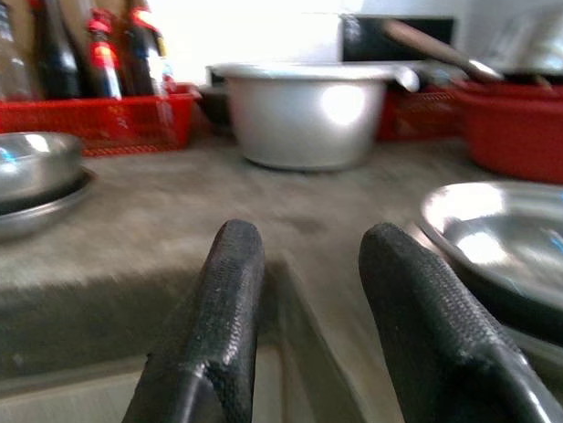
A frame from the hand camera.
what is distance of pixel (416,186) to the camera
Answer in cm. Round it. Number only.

41

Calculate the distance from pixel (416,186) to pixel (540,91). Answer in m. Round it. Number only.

0.15

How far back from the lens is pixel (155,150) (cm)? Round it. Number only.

57

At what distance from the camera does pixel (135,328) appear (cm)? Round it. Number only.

27

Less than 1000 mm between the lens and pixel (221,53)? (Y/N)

Y

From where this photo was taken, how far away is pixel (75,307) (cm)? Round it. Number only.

25

